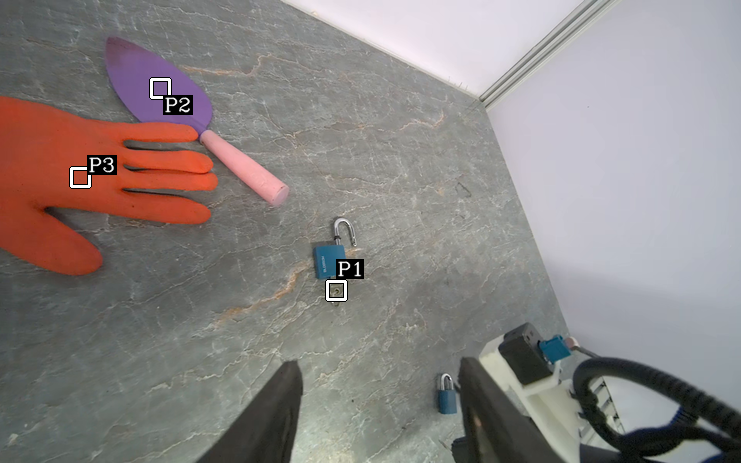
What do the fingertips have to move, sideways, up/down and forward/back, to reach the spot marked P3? 8.9 inches to the left, then 1.2 inches up, then 5.4 inches forward
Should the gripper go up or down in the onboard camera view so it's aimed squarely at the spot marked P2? up
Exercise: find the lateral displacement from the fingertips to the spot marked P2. 8.6 inches to the left
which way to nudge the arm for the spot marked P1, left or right left
